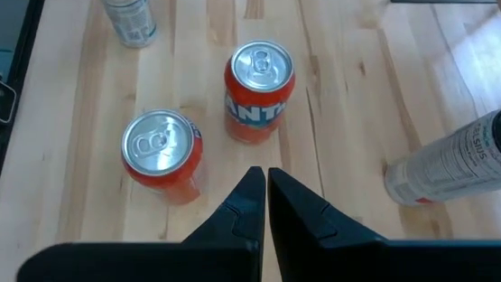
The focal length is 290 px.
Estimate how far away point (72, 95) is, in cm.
36.6
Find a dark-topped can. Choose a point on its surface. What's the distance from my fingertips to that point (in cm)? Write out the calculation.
Where the fingertips would meet: at (271, 181), depth ≈ 10.9 cm
Dark-topped can: at (478, 161), depth ≈ 21.8 cm
Forward = object depth - fingertip depth = 21.8 - 10.9 = 10.9 cm
Right of the fingertips ≈ 16.7 cm
Down from the fingertips ≈ 0.4 cm
Distance = sqrt(forward^2 + right^2 + down^2) = sqrt(10.9^2 + 16.7^2 + 0.4^2) = 19.9 cm
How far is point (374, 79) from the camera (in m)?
0.40
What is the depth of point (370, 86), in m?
0.40
